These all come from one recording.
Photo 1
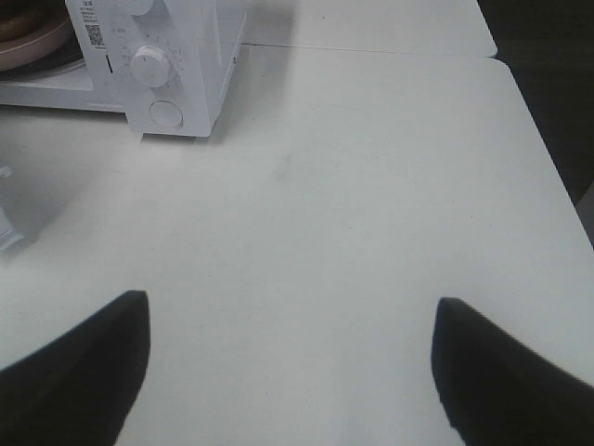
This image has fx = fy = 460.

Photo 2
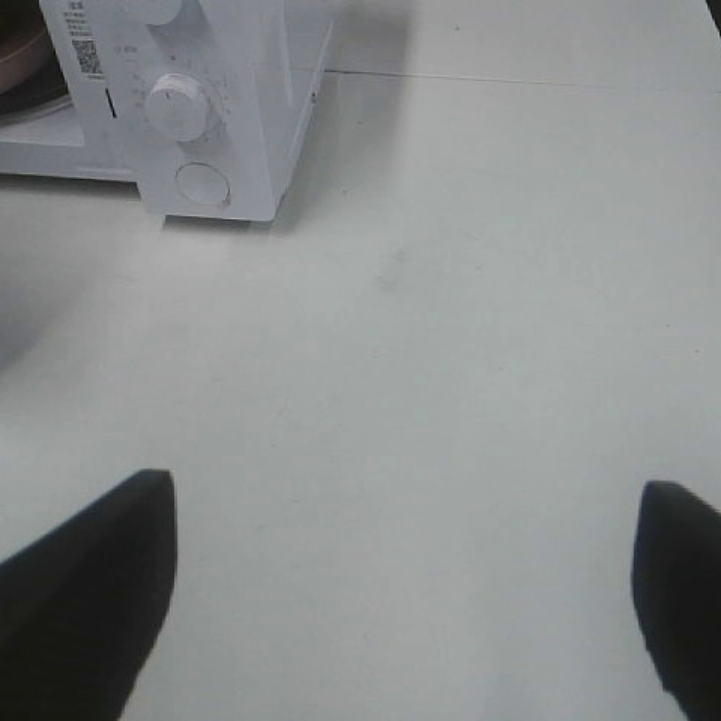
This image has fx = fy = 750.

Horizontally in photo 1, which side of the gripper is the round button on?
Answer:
left
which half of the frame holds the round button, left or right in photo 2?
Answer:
left
